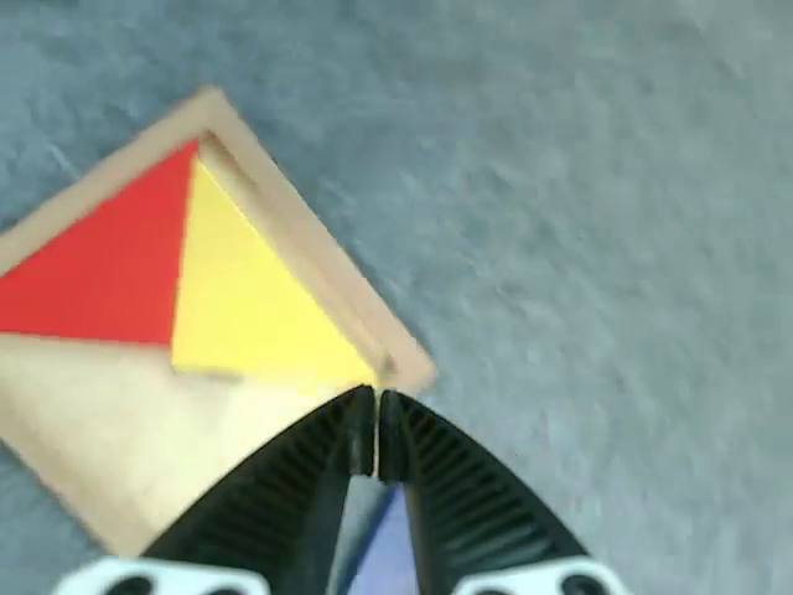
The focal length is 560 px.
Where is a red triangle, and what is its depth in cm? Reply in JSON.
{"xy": [100, 282], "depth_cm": 17.3}
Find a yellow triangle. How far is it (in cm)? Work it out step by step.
Pixel: (249, 321)
Edges: (173, 364), (288, 269)
Size in pixels = √((288 − 173)² + (364 − 269)²) = 149 px
Actual size ≈ 4.7 cm
Distance = focal length × actual size / size in pixels = 560 × 4.7 / 149 = 17.7 cm
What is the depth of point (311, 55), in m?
0.187
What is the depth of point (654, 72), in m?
0.206
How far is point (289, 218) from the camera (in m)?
0.181
